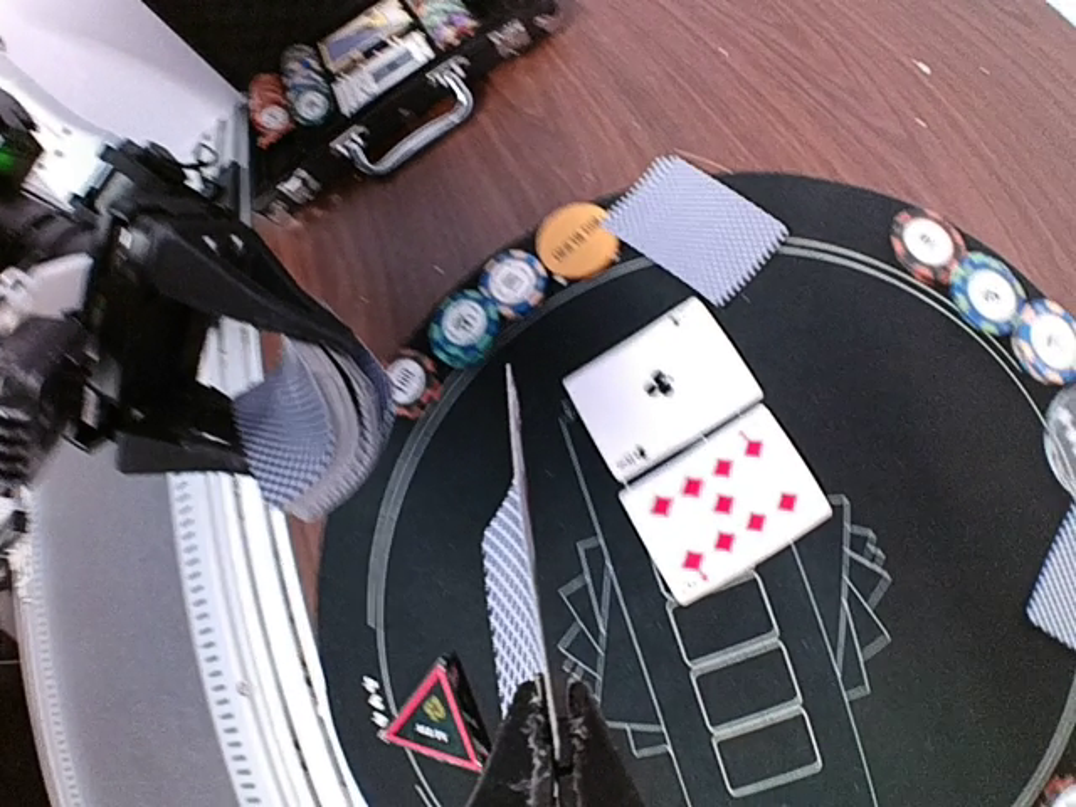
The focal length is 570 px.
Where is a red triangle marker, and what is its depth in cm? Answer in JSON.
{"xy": [439, 727], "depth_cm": 27.3}
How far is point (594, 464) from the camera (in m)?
0.288
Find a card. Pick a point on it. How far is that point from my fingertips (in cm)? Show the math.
Where the fingertips would meet: at (555, 704), depth ≈ 9.2 cm
Card: at (675, 379), depth ≈ 28.4 cm
Forward = object depth - fingertip depth = 28.4 - 9.2 = 19.2 cm
Right of the fingertips ≈ 6.3 cm
Down from the fingertips ≈ -6.5 cm
Straight-line distance = √(forward² + right² + down²) = √(19.2² + 6.3² + (-6.5)²) = 21.2 cm
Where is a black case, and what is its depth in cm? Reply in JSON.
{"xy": [241, 34], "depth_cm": 44.1}
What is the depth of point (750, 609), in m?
0.242
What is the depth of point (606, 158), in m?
0.340
